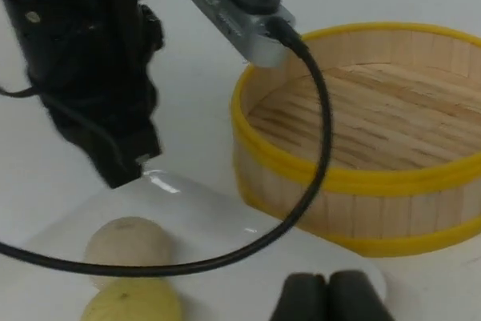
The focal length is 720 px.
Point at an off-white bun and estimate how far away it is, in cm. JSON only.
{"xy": [130, 242], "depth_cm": 40.9}
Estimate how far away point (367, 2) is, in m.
0.73
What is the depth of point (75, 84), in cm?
33.7
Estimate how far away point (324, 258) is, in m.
0.43
